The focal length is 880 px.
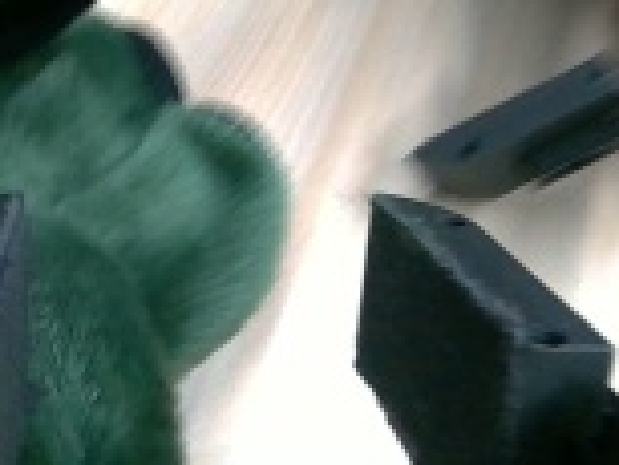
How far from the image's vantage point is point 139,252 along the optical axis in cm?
14.0

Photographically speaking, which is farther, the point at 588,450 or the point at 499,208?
the point at 499,208

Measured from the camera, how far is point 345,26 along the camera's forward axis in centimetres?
22.2

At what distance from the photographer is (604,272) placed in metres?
0.208

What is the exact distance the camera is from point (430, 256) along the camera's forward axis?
0.299 feet

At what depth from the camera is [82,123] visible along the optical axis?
150mm

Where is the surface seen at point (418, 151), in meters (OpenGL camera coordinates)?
(0.020, 0.016, -0.182)

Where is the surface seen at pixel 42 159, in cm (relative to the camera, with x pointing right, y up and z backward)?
(-4.5, 1.2, -14.4)

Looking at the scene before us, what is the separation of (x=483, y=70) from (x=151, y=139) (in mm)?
107

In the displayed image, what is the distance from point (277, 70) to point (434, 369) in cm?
12.7

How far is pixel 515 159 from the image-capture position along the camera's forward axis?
180mm

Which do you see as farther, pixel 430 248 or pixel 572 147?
pixel 572 147

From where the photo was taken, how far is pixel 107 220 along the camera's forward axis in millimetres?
140

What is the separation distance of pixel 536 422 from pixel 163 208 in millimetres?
82

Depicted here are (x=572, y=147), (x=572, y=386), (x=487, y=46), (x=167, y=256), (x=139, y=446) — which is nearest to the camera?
(x=572, y=386)

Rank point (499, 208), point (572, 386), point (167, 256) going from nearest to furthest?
1. point (572, 386)
2. point (167, 256)
3. point (499, 208)

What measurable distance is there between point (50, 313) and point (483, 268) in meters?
0.055

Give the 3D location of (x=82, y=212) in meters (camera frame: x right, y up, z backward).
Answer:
(-0.037, 0.003, -0.140)

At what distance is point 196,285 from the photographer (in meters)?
0.145

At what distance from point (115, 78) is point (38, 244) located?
4.3 cm

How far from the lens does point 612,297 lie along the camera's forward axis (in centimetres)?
20.5

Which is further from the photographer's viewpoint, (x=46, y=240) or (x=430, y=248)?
(x=46, y=240)

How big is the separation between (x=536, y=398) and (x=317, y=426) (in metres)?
0.090
